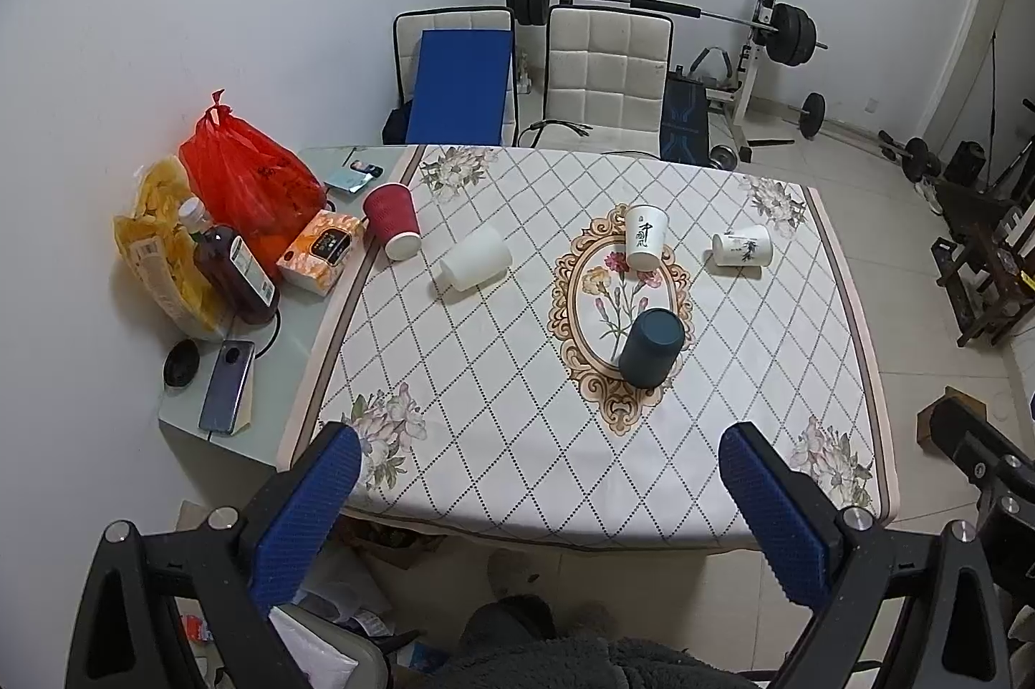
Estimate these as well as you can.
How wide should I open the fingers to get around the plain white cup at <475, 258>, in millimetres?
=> I'd put it at 70 millimetres.
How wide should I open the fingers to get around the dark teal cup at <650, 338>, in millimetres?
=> I'd put it at 65 millimetres.
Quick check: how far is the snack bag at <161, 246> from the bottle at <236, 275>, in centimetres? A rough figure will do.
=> Estimated: 13 centimetres.
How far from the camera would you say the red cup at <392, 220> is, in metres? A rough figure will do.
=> It's roughly 0.66 metres from the lens.
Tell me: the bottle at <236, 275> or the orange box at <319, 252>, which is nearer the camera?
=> That would be the bottle.
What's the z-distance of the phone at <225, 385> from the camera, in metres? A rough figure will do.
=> Maybe 0.54 metres.
